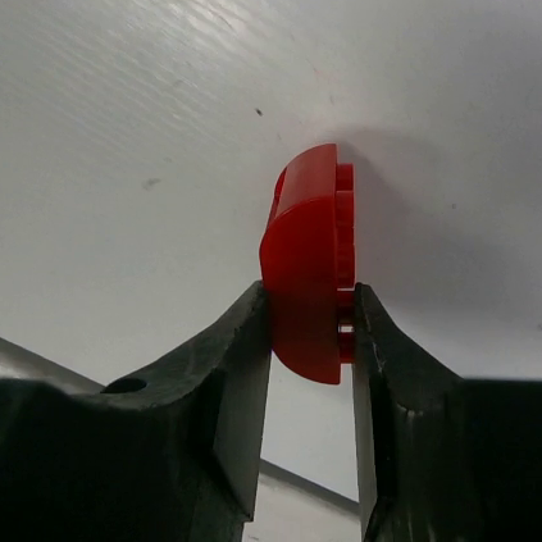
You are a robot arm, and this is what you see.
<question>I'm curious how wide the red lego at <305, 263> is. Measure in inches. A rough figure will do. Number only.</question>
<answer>1</answer>
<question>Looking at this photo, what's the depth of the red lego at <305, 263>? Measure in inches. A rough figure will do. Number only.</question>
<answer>5</answer>
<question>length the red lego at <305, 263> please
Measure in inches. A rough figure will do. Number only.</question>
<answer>3</answer>
